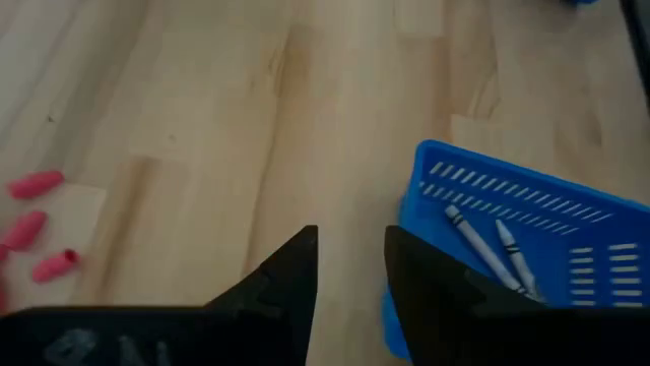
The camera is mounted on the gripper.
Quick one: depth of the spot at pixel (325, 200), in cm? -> The depth is 22.6 cm.
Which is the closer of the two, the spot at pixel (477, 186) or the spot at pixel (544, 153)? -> It looks like the spot at pixel (477, 186) is nearer.
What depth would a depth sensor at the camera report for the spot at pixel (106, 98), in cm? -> 22.7 cm, roughly.
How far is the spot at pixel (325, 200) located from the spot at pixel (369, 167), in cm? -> Close to 4.2 cm.
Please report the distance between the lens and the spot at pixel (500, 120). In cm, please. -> 27.2 cm.
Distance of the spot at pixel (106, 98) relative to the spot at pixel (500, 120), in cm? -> Somewhere around 30.2 cm.
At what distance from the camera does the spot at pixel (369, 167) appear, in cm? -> I'd say 23.9 cm.
